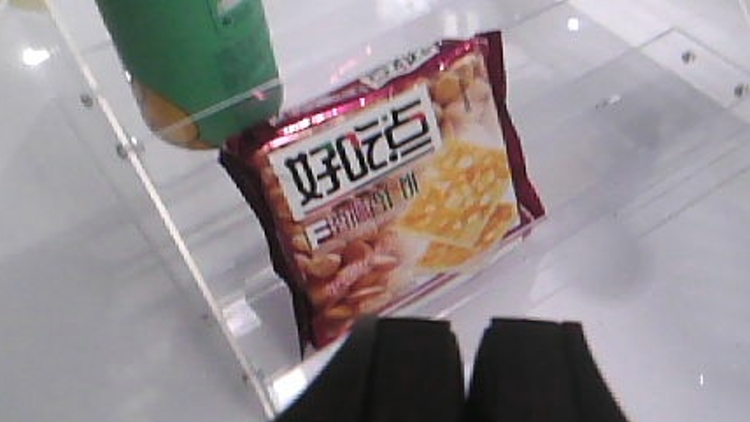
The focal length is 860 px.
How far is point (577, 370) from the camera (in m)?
0.10
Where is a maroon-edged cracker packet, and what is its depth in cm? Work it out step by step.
Location: (386, 184)
Opposite edges: (268, 245), (513, 128)
Size in the image = sqrt((513 - 268)^2 + (245 - 128)^2) = 272 px
Real size ≈ 13.7 cm
Depth = focal length * real size / size in the image = 860 * 13.7 / 272 = 43.3 cm
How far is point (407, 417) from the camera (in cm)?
9.2
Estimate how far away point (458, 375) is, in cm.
10.2
